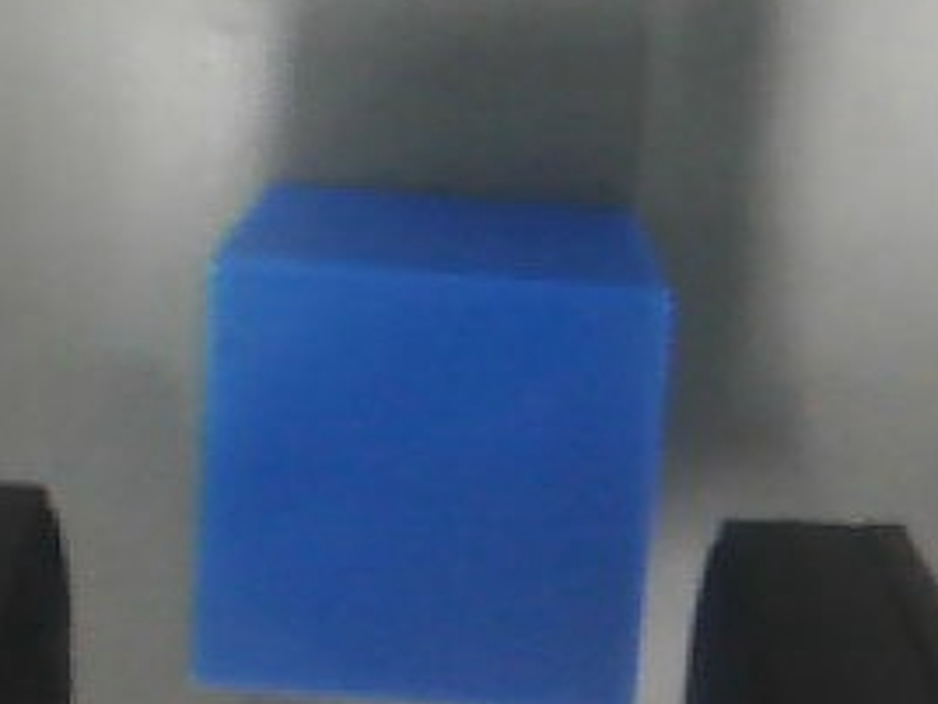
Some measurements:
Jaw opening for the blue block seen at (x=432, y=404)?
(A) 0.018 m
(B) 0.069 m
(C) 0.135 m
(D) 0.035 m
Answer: D
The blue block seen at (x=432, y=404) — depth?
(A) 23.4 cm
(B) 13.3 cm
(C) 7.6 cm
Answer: B
